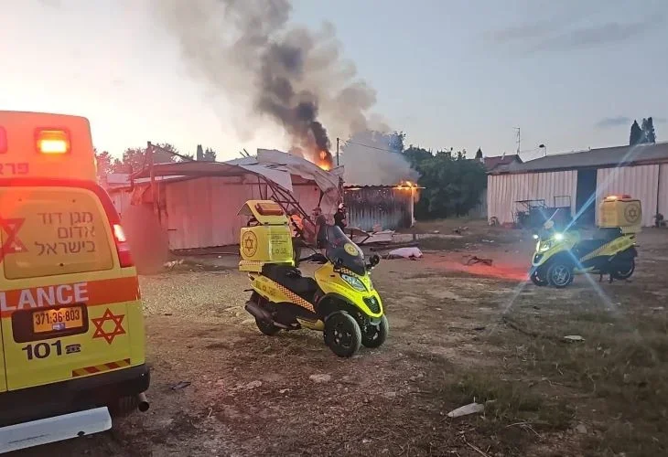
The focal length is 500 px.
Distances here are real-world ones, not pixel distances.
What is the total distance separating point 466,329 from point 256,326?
2.69 meters

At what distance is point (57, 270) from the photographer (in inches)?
117

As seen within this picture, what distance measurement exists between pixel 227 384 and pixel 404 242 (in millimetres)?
13590

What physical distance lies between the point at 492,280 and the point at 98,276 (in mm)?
8387

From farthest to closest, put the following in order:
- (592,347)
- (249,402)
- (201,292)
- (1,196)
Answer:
1. (201,292)
2. (592,347)
3. (249,402)
4. (1,196)

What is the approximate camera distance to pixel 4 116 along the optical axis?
305 cm

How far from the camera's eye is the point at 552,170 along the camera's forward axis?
85.8ft

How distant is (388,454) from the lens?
3.27m

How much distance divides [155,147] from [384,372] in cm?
1058

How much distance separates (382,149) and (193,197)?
21.3 m

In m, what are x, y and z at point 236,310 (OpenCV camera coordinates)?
(-1.47, 1.24, 7.57)

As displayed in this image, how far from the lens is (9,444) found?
2.68 meters

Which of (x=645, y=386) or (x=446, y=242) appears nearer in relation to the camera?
(x=645, y=386)

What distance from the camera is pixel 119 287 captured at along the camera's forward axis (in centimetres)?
315

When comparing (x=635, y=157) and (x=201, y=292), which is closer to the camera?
(x=201, y=292)

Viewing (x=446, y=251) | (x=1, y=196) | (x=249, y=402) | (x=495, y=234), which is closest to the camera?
(x=1, y=196)

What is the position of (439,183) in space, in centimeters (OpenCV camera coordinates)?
(694, -297, 3291)

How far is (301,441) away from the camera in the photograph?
3480mm

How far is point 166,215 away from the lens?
14.9m

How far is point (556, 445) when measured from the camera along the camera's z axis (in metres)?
3.34

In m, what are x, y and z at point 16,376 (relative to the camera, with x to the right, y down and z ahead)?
(-1.81, 0.84, 2.86)

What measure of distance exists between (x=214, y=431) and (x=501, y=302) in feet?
18.1

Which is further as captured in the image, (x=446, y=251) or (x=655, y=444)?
(x=446, y=251)
